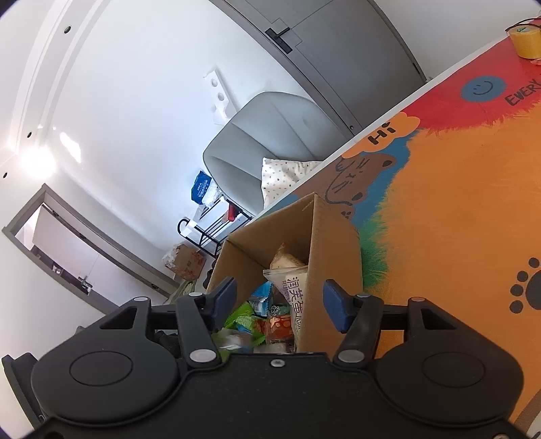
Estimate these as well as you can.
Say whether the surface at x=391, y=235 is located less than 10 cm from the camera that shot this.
No
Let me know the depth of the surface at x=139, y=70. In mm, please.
Approx. 1447 mm
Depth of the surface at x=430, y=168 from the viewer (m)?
Approx. 0.282 m
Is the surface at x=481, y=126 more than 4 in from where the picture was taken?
Yes
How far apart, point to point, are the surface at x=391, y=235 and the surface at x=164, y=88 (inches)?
Approx. 75.7 in
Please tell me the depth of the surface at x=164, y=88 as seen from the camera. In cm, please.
Approx. 156.6 cm
